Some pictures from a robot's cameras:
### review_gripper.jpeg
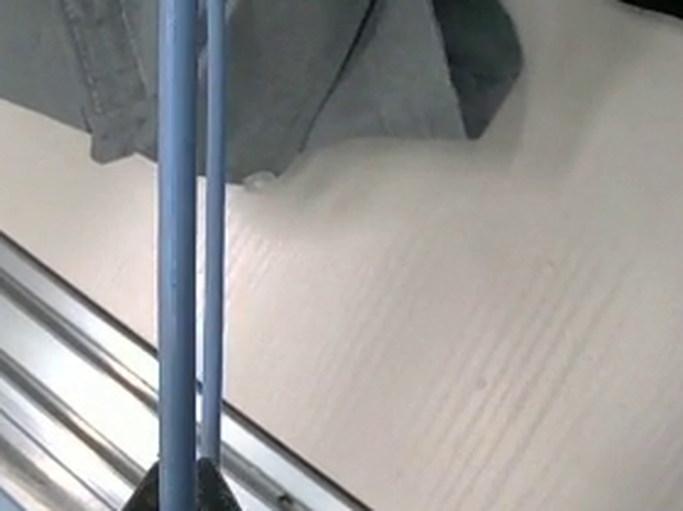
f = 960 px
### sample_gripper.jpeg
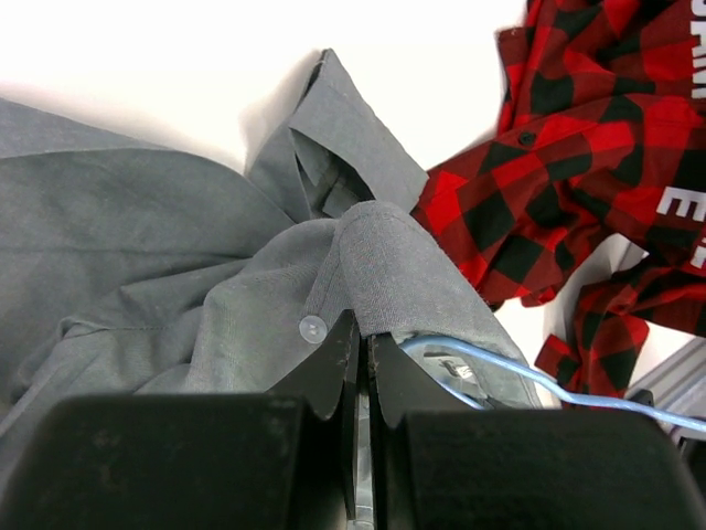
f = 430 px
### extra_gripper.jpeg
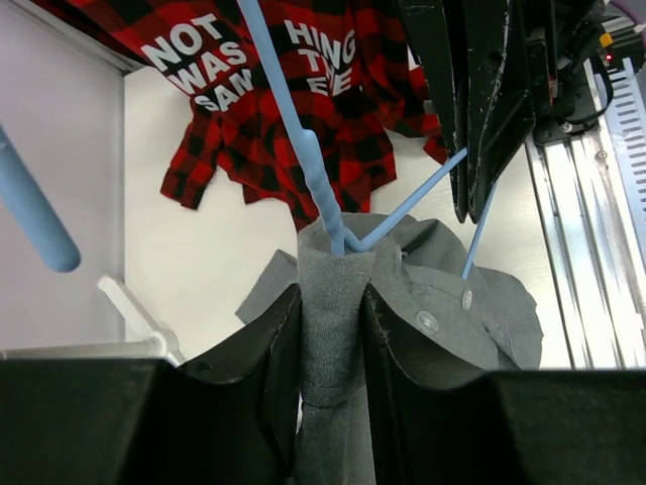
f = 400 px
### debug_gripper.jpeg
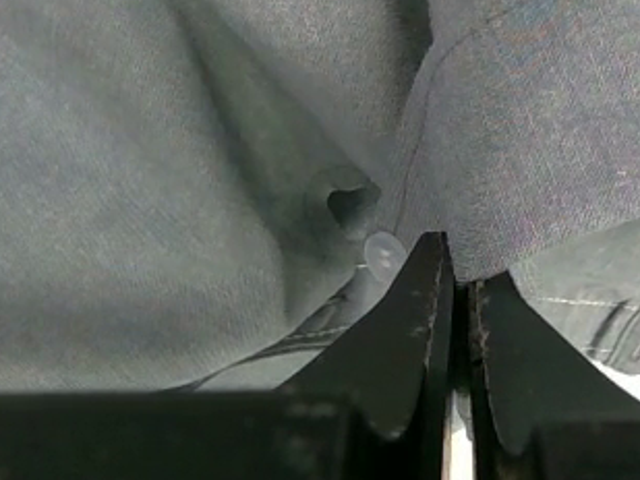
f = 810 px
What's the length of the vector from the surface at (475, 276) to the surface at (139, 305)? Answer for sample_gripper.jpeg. 26.2 cm
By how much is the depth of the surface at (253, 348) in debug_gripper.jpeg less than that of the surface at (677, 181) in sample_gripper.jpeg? 14.0 cm
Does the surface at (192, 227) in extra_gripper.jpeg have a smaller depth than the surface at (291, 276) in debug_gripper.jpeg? no
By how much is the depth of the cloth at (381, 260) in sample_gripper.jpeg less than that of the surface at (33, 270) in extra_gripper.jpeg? 49.5 cm
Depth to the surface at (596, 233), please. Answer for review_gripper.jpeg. 32.7 cm
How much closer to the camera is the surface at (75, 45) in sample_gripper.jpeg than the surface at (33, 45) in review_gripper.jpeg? 18.2 cm
